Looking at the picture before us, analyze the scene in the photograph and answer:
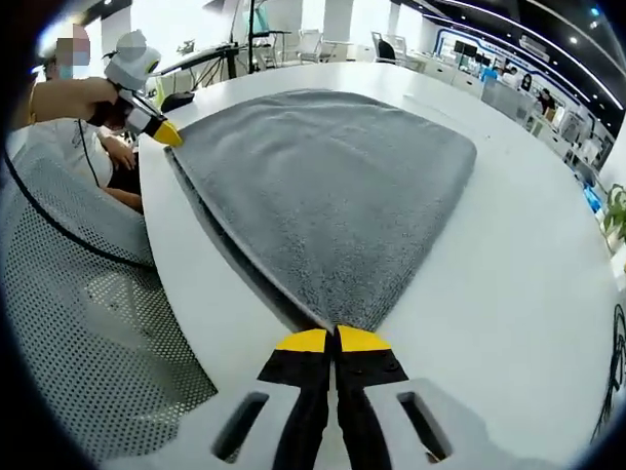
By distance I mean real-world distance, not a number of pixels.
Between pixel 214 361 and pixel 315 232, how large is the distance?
0.115 meters

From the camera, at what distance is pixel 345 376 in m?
0.067

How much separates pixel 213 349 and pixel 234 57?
0.985 metres

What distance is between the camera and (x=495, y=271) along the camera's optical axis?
13.6 centimetres

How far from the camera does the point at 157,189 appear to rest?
20.4 centimetres

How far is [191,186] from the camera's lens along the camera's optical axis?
203 millimetres

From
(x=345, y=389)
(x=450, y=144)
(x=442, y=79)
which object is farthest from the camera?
(x=442, y=79)

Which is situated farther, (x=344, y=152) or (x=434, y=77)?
(x=434, y=77)

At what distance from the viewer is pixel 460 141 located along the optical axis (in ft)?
0.859

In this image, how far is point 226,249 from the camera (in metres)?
0.157

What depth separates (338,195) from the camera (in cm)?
18.2

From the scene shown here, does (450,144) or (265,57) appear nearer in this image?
(450,144)

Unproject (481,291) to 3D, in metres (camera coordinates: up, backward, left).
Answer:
(-0.046, -0.127, -0.130)

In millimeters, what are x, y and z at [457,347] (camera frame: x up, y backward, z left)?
(-75, -104, -92)

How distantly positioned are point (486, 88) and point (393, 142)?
239.9 cm

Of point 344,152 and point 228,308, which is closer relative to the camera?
point 228,308

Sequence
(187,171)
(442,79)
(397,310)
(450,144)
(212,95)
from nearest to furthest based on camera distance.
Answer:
1. (397,310)
2. (187,171)
3. (450,144)
4. (212,95)
5. (442,79)

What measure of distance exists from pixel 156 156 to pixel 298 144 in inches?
8.88

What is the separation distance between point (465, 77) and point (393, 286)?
294.9 cm

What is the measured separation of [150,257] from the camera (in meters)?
0.157

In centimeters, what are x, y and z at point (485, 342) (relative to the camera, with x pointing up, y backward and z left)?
(-7.8, -10.3, -12.1)

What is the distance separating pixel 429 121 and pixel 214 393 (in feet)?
1.437

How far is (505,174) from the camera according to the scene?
0.763 ft
